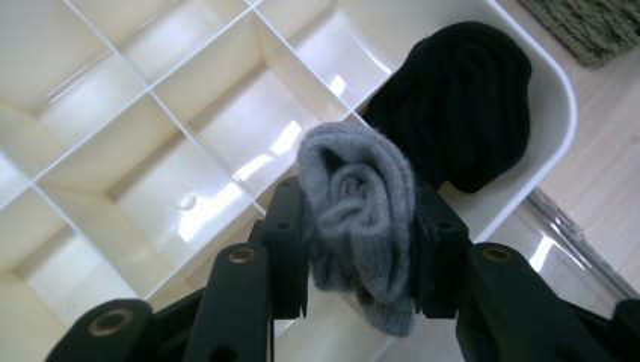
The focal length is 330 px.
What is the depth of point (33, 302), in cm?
15.9
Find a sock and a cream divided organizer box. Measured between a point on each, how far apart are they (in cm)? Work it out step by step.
Sock: at (450, 106), depth: about 12.6 cm
Cream divided organizer box: at (165, 94), depth: about 14.4 cm
Offset across the image: about 11.9 cm
Depth offset = 14.4 - 12.6 = 1.8 cm
Total distance = sqrt(offset across the image^2 + depth offset^2) = sqrt(11.9^2 + 1.8^2) = 12.0 cm
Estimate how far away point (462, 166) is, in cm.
12.3
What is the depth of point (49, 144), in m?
0.162
